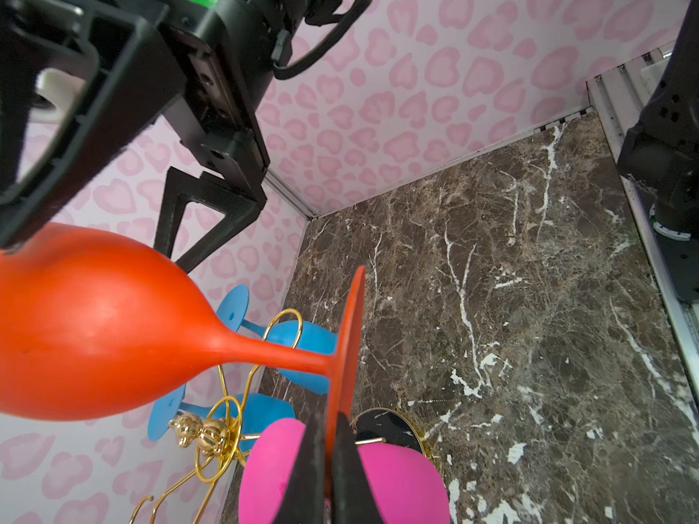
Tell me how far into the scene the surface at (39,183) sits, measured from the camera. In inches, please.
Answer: Roughly 3.3 inches.
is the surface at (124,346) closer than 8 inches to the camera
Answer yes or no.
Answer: yes
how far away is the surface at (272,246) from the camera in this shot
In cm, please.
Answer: The camera is 86.5 centimetres from the surface at (272,246).
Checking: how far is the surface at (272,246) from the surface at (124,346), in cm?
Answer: 78.2 centimetres
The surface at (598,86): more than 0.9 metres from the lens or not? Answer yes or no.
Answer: no
